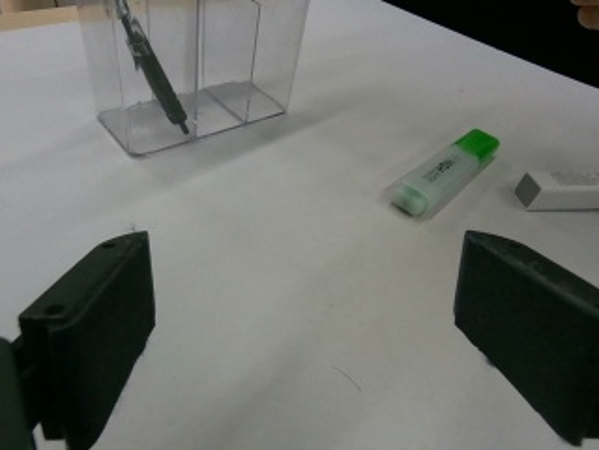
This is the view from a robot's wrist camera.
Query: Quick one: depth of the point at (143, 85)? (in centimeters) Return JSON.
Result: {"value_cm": 21.0}
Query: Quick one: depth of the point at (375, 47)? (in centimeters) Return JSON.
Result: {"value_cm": 44.5}
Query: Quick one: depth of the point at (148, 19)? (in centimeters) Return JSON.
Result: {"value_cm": 18.9}
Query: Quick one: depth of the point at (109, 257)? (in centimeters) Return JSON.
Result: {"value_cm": 8.0}
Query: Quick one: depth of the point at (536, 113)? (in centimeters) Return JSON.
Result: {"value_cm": 39.1}
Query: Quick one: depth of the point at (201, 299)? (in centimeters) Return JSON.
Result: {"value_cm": 17.7}
